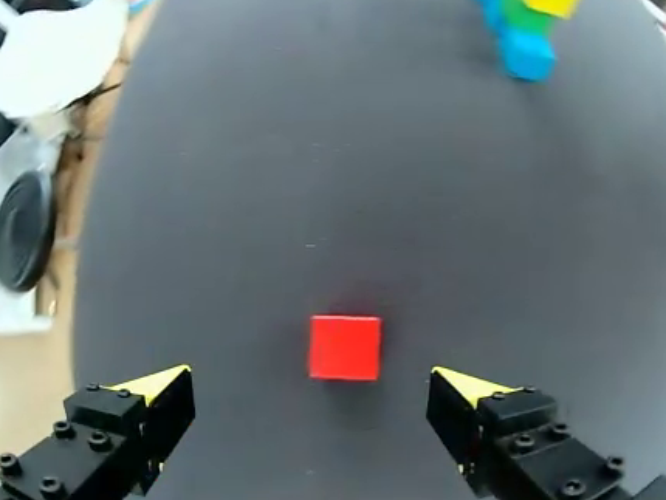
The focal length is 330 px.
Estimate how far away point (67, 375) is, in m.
1.063
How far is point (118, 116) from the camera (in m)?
0.235
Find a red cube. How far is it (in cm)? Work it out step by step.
Position in the image: (344, 347)
Opposite edges: (309, 346), (380, 350)
Span in pixels = sqrt((380 - 309)**2 + (350 - 346)**2) = 71 px
True span ~ 3.4 cm
Distance from the camera = focal length * true span / span in pixels = 330 * 3.4 / 71 = 15.8 cm
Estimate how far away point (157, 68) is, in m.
0.235
